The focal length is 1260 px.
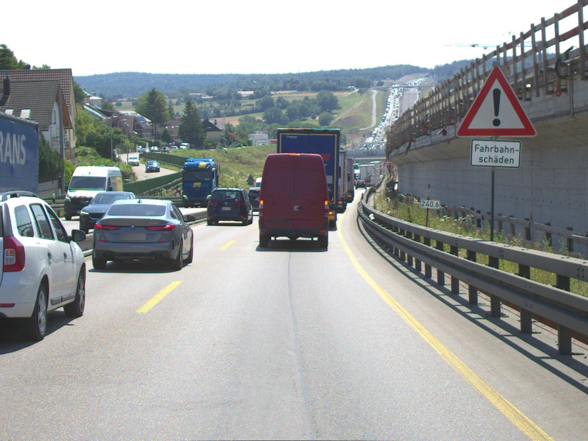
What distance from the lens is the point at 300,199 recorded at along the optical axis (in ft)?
112

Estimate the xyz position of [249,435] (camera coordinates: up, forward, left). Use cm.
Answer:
(-137, 808, 29)

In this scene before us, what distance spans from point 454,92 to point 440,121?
17.4 ft

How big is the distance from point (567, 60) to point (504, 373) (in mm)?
17254

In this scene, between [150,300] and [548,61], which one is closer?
[150,300]

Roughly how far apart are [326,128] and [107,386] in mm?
41508

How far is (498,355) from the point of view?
12626mm

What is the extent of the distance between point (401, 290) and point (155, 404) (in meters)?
12.2

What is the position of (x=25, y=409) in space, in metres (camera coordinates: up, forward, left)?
(-1.35, 9.00, 1.92)

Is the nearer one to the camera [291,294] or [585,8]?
[291,294]

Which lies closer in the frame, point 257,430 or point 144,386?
point 257,430

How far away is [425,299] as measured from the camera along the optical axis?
1939 centimetres

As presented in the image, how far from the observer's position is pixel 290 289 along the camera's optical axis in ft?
66.7

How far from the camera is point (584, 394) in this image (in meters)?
10.2

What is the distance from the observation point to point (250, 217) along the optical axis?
5368 centimetres

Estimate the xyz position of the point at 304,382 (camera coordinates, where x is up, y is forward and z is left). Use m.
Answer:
(-1.34, 10.48, -0.09)

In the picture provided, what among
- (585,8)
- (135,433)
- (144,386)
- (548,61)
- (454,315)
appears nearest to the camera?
(135,433)

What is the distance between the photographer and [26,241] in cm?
1228

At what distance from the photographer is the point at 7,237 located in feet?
38.8

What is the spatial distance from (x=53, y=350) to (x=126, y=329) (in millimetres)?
2032

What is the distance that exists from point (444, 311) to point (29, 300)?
23.3ft

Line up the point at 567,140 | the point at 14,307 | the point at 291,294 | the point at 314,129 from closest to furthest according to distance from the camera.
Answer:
1. the point at 14,307
2. the point at 291,294
3. the point at 567,140
4. the point at 314,129

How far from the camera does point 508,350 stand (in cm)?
1304
